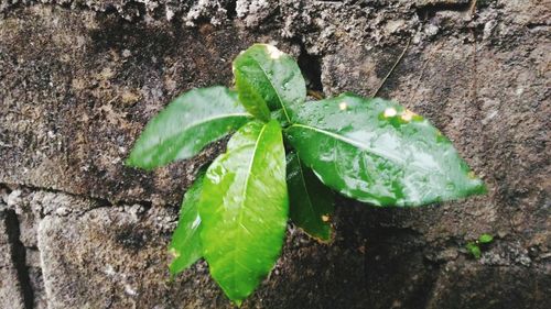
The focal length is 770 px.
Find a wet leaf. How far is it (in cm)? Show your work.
Pixel: (379, 153)
Edge pixels: (293, 122), (483, 188)
Apparent size = √((483 - 293)² + (188 - 122)²) = 201 px
Actual size ≈ 11.5 cm
Depth = focal length · actual size / apparent size = 770 · 11.5 / 201 = 44.1 cm
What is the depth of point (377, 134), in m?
0.442
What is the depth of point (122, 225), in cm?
57.7
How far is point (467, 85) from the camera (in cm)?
50.2
